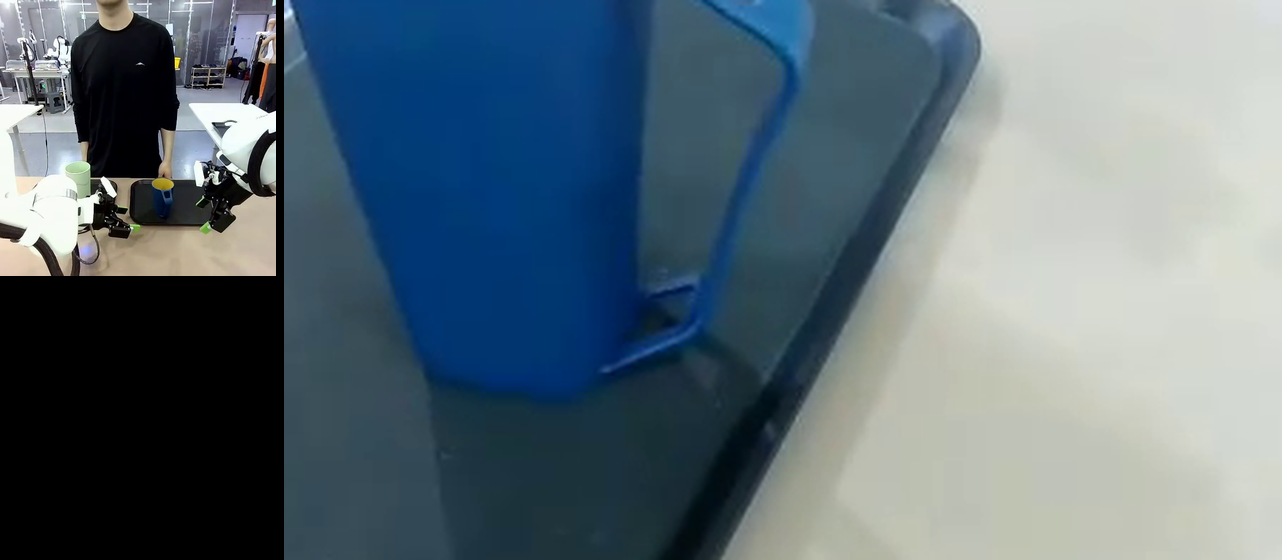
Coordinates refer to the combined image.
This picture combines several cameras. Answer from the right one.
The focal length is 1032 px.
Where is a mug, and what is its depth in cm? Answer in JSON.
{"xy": [529, 115], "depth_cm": 18.8}
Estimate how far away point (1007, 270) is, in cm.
29.4
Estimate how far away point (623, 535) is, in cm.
22.7
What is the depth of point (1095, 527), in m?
0.231
